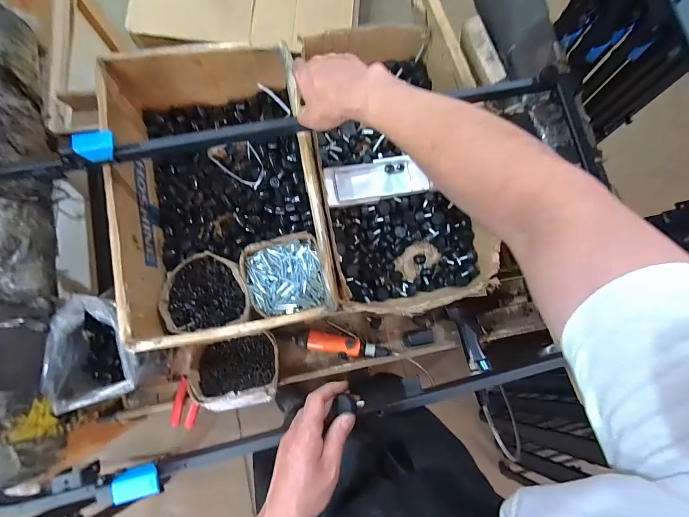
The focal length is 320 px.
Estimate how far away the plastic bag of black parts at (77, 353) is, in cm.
56.9
